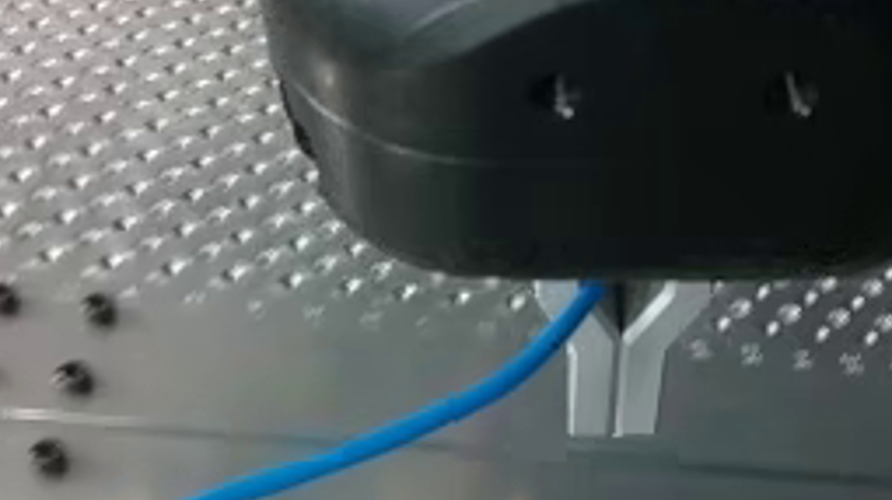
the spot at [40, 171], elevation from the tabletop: 0.0 inches
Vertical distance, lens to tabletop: 10.4 inches
